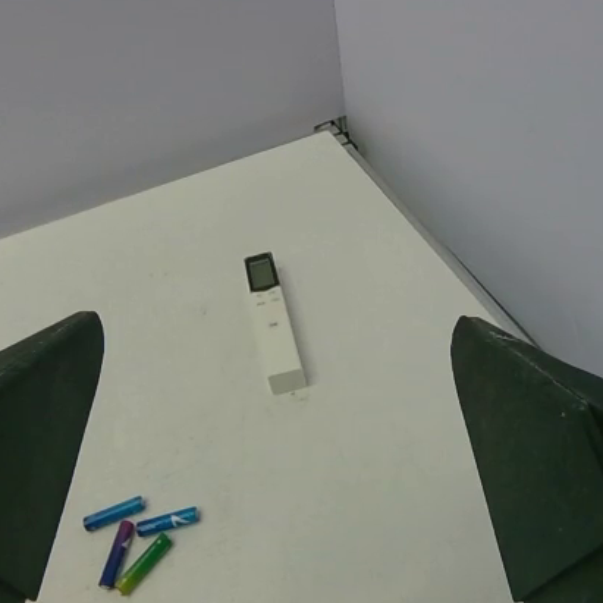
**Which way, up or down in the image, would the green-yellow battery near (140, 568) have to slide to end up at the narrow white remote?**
up

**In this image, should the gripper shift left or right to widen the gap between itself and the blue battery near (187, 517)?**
right

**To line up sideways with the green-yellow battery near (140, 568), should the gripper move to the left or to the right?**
left

